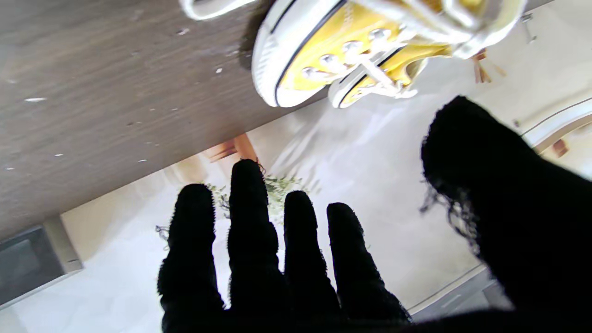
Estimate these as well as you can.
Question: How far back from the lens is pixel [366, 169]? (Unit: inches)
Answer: 23.8

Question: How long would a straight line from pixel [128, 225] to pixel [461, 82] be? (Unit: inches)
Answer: 32.3

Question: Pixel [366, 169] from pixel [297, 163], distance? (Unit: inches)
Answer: 6.5

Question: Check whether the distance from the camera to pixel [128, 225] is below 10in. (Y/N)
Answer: N.

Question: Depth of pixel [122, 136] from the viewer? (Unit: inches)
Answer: 11.0

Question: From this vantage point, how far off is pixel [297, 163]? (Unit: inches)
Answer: 23.0

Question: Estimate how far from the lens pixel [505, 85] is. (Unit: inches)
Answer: 24.1

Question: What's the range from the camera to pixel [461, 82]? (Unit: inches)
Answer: 24.1

